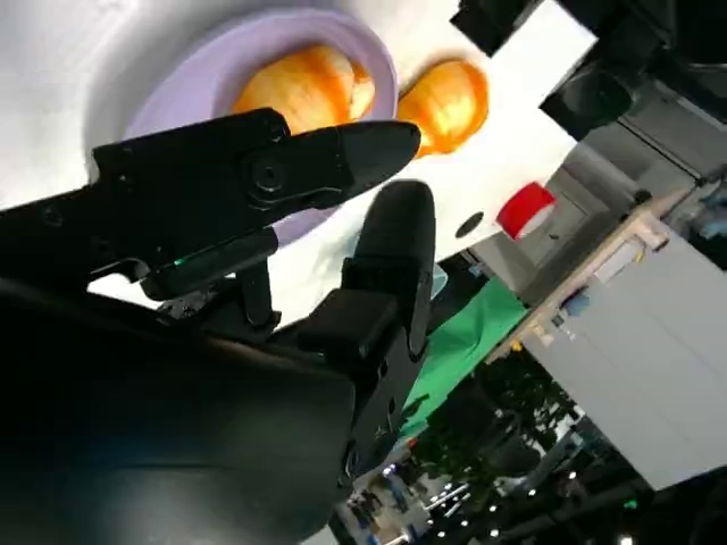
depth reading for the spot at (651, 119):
87 in
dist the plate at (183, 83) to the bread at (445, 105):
8 in
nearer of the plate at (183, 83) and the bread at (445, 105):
The plate
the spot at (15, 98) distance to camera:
8 in
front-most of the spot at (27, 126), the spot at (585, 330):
The spot at (27, 126)
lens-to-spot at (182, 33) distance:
8 in
